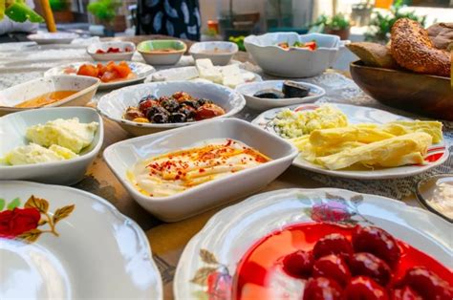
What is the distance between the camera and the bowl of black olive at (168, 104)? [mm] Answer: 591 mm
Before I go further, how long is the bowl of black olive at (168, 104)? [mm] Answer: 159 mm
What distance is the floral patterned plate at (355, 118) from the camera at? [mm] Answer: 613 mm
